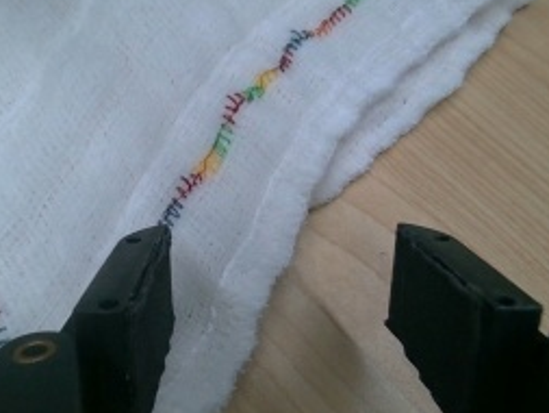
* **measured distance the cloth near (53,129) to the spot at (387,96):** 0.10m
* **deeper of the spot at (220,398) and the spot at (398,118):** the spot at (398,118)
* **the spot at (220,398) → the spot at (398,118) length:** 0.10m
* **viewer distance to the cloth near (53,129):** 0.12m
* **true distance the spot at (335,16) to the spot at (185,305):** 0.11m
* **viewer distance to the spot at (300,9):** 0.16m
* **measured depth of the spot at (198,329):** 0.10m
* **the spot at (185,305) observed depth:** 0.10m
